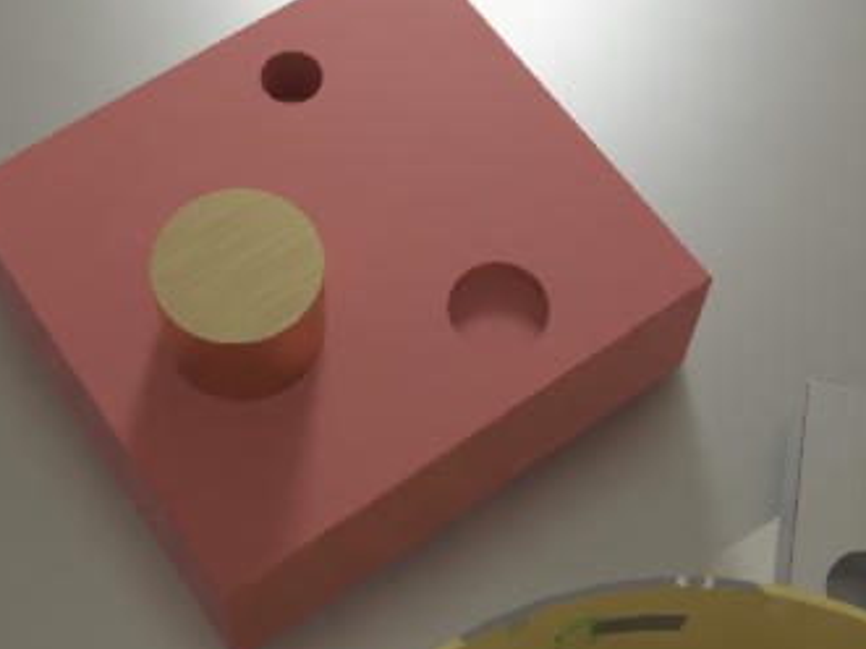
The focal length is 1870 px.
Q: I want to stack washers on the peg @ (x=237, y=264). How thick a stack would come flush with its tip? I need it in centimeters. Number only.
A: 3.2
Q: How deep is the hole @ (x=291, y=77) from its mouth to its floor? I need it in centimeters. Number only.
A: 2.2
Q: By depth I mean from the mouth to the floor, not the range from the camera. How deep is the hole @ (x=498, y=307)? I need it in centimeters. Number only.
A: 0.6
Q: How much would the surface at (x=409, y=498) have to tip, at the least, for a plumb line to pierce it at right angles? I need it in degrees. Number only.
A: 90
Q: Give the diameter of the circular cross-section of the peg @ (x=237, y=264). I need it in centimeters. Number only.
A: 3.9
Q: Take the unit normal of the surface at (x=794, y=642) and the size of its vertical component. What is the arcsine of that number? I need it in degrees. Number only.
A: 1
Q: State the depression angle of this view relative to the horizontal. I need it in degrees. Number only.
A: 64
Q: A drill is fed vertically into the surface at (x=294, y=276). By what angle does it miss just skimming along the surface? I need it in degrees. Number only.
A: 90
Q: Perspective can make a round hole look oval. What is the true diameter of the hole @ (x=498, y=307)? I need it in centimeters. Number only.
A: 2.5
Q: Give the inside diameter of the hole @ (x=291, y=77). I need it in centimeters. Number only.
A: 1.6
